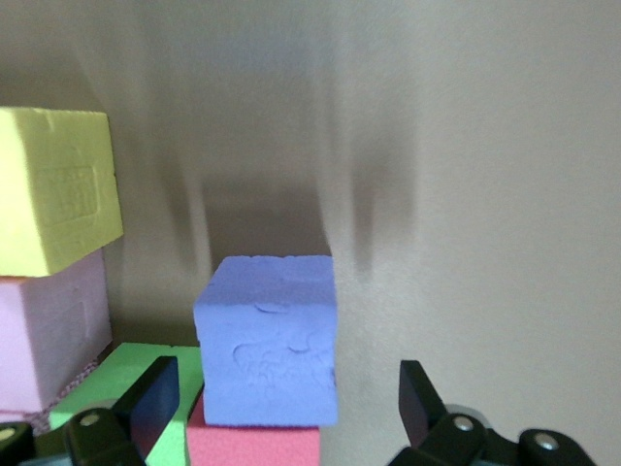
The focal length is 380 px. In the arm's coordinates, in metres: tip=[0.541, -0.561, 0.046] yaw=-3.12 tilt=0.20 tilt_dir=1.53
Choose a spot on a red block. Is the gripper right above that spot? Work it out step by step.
Red block: pixel (252, 445)
Going straight down, the gripper lands at: (289, 379)
Offset right in the image: about -0.016 m
Offset up in the image: about -0.023 m
Image right, in the arm's axes = (cos(yaw), sin(yaw)) = (cos(-3.12), sin(-3.12)) = (-1.000, -0.022)
Image up, in the arm's axes = (-sin(yaw), cos(yaw)) = (0.022, -1.000)
Move = offset right * image right + offset up * image up = -0.016 * (-1.000, -0.022) + (-0.023) * (0.022, -1.000) = (0.015, 0.023) m
Goal = tip + move = (0.541, -0.561) + (0.015, 0.023) = (0.556, -0.538) m
Distance to move = sqrt(0.015^2 + 0.023^2) = 0.027 m
Lined up (within 0.02 m)? 0.027 >= 0.02, so no
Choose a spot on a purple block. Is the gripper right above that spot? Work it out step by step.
Purple block: pixel (267, 340)
Going straight down, the gripper lands at: (289, 379)
Offset right in the image: about -0.006 m
Offset up in the image: about 0.030 m
Image right, in the arm's axes = (cos(yaw), sin(yaw)) = (cos(-3.12), sin(-3.12)) = (-1.000, -0.022)
Image up, in the arm's axes = (-sin(yaw), cos(yaw)) = (0.022, -1.000)
Move = offset right * image right + offset up * image up = -0.006 * (-1.000, -0.022) + 0.030 * (0.022, -1.000) = (0.007, -0.030) m
Goal = tip + move = (0.541, -0.561) + (0.007, -0.030) = (0.548, -0.591) m
Distance to move = sqrt(0.007^2 + (-0.030)^2) = 0.031 m
Lined up (within 0.02 m)? 0.031 >= 0.02, so no
